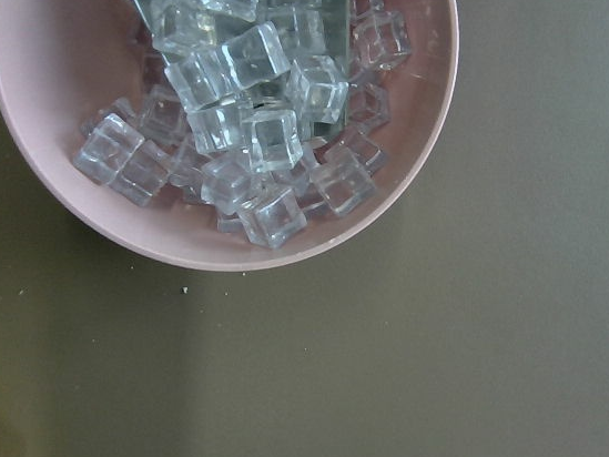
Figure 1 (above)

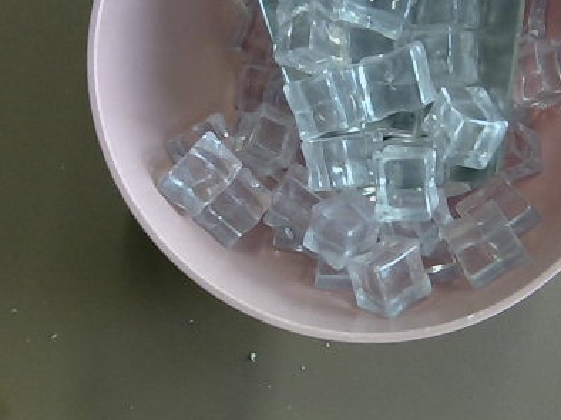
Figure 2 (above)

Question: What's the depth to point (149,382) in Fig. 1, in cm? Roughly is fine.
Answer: around 33cm

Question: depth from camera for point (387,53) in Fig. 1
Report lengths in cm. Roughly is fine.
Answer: around 26cm

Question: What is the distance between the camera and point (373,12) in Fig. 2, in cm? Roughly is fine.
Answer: around 24cm

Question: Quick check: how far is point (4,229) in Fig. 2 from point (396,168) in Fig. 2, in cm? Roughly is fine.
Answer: around 21cm

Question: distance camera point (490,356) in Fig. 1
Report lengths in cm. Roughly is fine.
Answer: around 34cm

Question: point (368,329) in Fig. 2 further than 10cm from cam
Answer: yes

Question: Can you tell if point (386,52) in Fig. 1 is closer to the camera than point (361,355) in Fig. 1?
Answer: yes

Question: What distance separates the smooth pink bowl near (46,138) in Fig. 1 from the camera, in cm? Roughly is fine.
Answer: around 24cm

